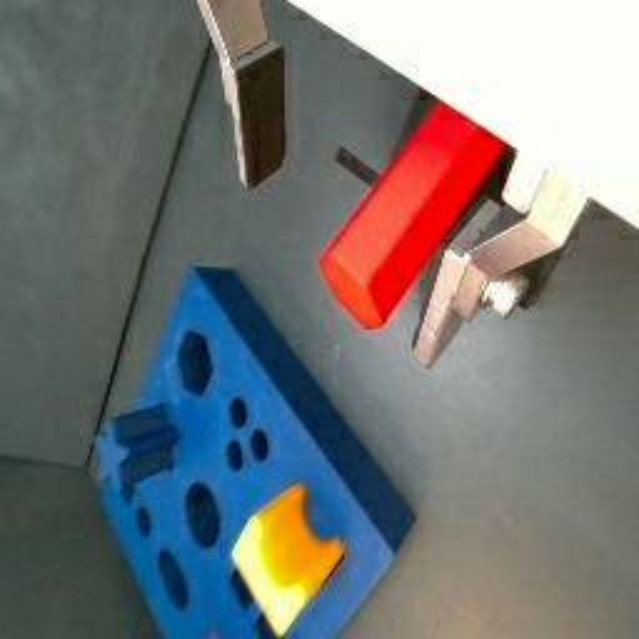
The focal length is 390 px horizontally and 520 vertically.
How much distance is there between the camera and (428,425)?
0.923ft

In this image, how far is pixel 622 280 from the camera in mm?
221

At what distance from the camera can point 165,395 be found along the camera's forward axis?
350 mm

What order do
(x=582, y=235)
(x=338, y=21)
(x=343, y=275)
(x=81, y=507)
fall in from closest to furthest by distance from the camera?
1. (x=338, y=21)
2. (x=343, y=275)
3. (x=582, y=235)
4. (x=81, y=507)

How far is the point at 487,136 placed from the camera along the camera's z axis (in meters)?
0.197

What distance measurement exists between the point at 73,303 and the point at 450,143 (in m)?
0.409

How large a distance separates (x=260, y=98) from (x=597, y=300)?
0.705 ft

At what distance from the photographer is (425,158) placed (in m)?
0.189

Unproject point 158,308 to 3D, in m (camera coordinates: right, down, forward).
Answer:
(-0.167, -0.011, 0.426)

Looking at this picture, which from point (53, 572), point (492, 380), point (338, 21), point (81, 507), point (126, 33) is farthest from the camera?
point (81, 507)

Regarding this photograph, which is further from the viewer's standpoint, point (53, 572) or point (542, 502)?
point (53, 572)

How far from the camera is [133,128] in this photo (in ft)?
1.241

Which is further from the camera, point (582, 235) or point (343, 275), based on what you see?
point (582, 235)

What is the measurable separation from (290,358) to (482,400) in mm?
150

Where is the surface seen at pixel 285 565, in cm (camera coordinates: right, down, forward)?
(-1.6, 11.4, 24.3)

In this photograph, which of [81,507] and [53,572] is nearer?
[53,572]

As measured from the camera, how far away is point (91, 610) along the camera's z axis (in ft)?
1.362

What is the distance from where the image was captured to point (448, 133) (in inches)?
7.55

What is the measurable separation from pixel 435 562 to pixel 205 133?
346mm

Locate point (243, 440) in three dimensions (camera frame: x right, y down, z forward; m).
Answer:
(-0.053, 0.069, 0.305)

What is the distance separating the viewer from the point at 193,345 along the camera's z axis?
35.1cm

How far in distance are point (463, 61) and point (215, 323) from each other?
0.879 feet

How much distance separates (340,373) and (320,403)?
0.024m
